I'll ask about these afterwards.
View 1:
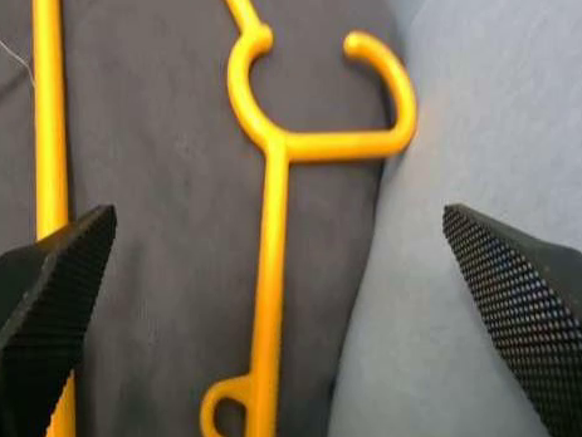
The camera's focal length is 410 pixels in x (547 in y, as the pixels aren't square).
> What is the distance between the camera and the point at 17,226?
In camera coordinates, the point at 17,226 has a depth of 16.6 centimeters.
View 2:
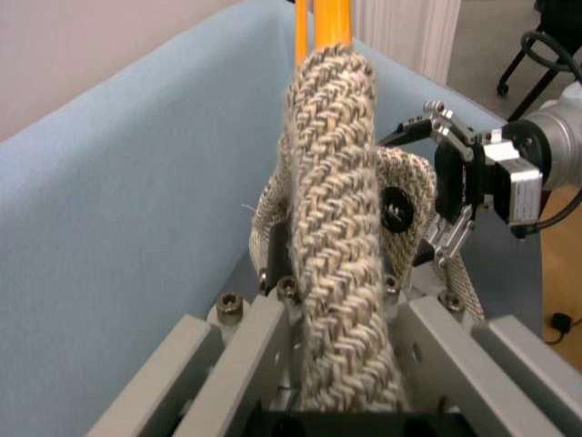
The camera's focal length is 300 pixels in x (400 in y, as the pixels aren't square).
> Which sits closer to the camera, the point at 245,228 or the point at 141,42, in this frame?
Looking at the point at 245,228 and the point at 141,42, what sits nearer the lens is the point at 141,42.
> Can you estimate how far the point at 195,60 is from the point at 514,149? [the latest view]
The point at 514,149 and the point at 195,60 are 51.5 centimeters apart.
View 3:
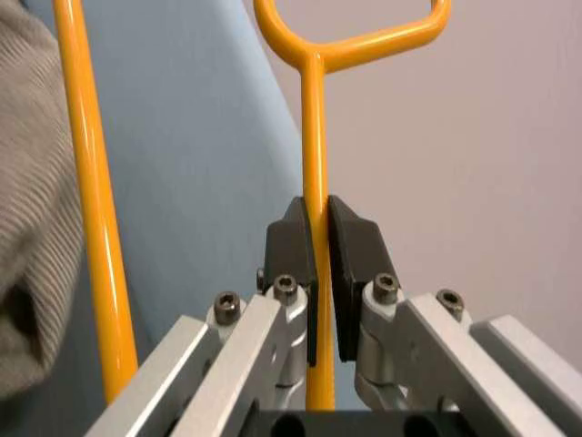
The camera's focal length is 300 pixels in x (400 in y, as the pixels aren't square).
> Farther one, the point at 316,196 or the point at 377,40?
Of the pair the point at 316,196 and the point at 377,40, the one farther out is the point at 377,40.
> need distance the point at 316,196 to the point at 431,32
Measured point to point, the point at 316,196 and the point at 431,32 are 10.6 centimeters apart.
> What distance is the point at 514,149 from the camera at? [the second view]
From the lens, the point at 514,149 is about 32.4 centimeters away.
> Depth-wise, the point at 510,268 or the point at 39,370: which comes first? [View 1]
Looking at the point at 510,268 and the point at 39,370, what sits nearer the lens is the point at 39,370.
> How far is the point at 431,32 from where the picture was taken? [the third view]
The point at 431,32 has a depth from the camera of 16.7 centimeters.
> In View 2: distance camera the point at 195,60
By my estimate, the point at 195,60 is 55.9 centimeters from the camera.
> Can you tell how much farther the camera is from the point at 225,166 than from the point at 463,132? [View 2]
The offset in depth of the point at 225,166 relative to the point at 463,132 is 32.5 centimeters.
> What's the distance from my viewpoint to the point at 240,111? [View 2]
The estimated depth of the point at 240,111 from the camera is 66.8 centimeters.
